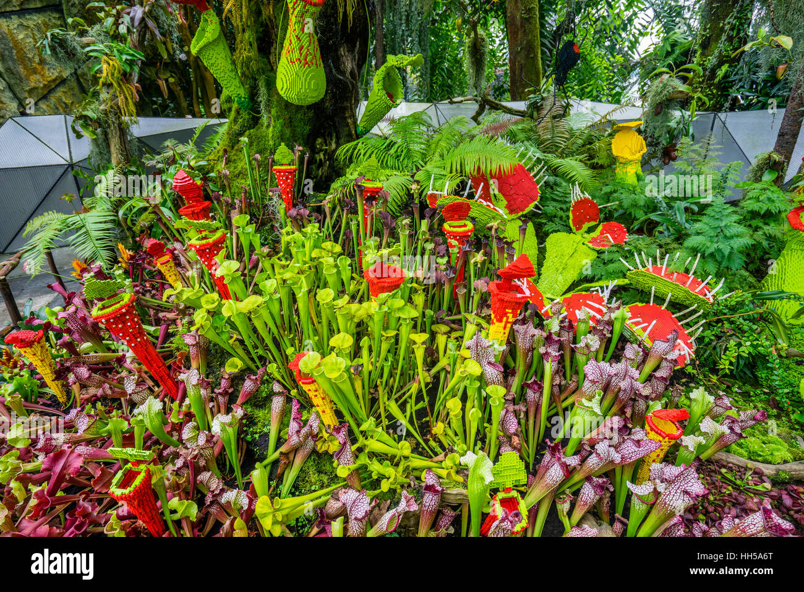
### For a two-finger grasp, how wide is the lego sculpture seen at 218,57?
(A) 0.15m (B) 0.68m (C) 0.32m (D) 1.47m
A

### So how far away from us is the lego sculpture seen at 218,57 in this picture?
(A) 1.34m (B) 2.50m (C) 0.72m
B

